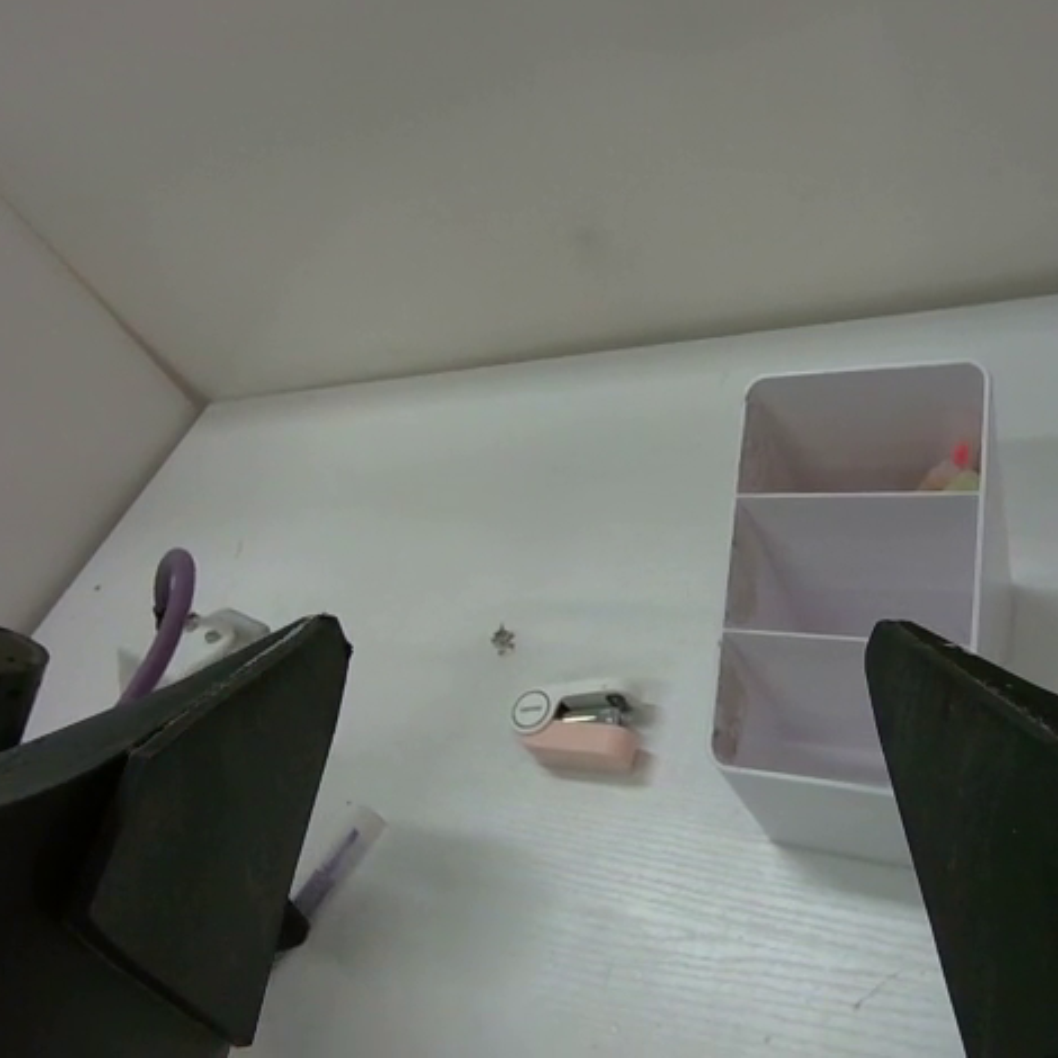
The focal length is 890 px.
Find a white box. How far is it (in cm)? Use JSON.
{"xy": [845, 550], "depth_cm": 36.1}
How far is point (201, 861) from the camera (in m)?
0.100
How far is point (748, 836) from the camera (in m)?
0.383
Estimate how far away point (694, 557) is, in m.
0.503
